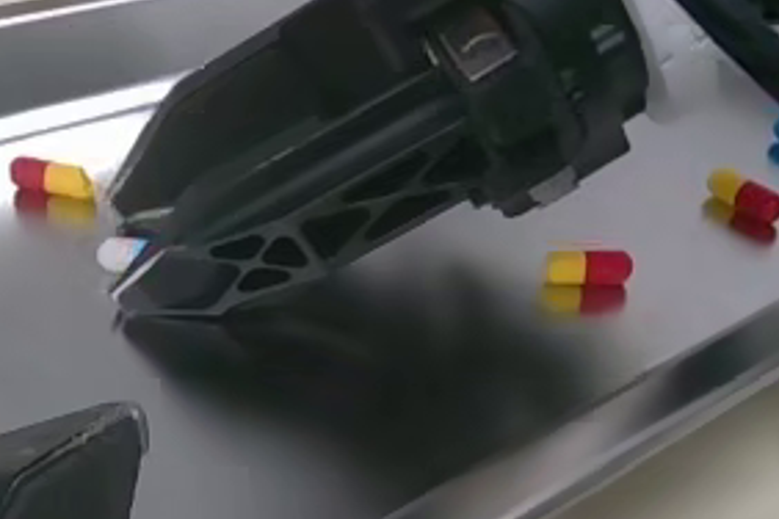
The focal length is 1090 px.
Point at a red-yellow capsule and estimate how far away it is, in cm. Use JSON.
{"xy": [570, 266], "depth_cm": 22.0}
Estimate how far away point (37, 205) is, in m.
0.236
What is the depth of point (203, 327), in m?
0.201
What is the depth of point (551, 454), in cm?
14.2
